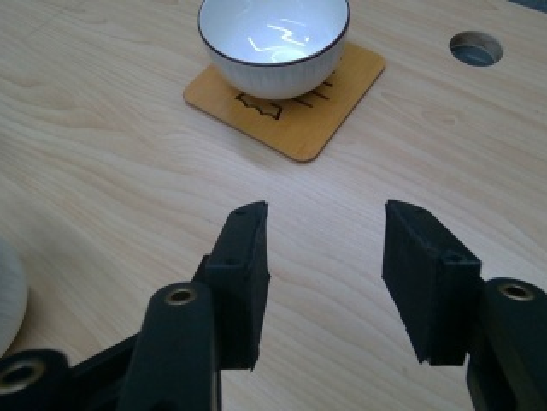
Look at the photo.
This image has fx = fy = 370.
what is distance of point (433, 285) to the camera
I'd estimate 7.1 cm.
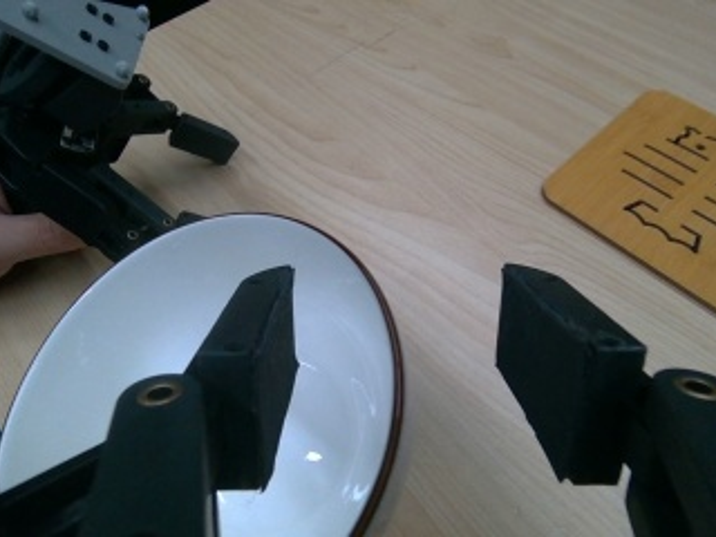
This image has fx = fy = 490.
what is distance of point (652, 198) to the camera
I'd estimate 29.9 cm.
